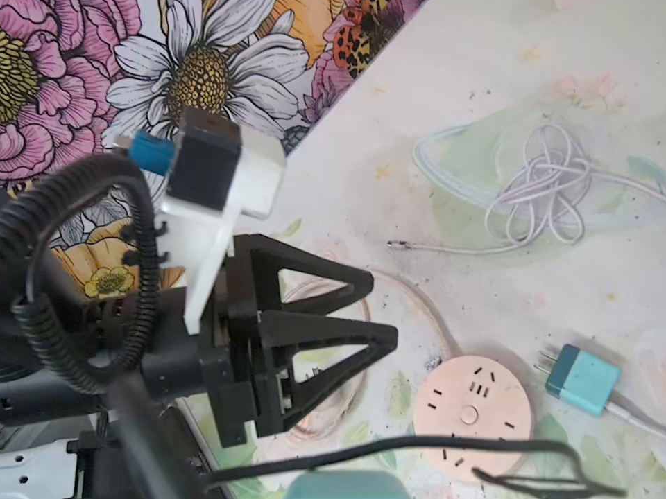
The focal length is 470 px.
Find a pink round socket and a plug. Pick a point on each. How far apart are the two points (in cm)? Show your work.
Pink round socket: at (470, 401), depth: about 40.5 cm
Plug: at (581, 378), depth: about 37.7 cm
Gap in the image plane: about 8.6 cm
Depth gap = 40.5 - 37.7 = 2.8 cm
Distance = sqrt(gap in the image plane^2 + depth gap^2) = sqrt(8.6^2 + 2.8^2) = 9.0 cm
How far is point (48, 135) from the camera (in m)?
0.536
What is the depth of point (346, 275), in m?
0.292
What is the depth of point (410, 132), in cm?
59.4
